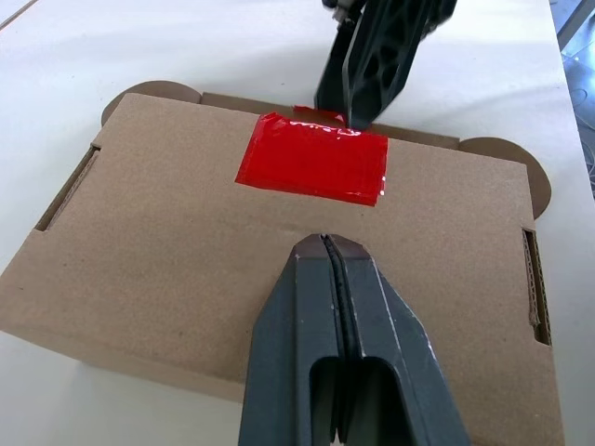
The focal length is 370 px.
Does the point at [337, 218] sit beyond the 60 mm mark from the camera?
yep
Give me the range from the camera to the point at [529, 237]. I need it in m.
0.107 m
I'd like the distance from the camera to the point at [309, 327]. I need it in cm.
6.0 cm
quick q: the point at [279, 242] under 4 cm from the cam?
nope
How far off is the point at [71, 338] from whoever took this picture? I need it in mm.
87 mm
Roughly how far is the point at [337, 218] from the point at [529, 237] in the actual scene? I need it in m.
0.057 m
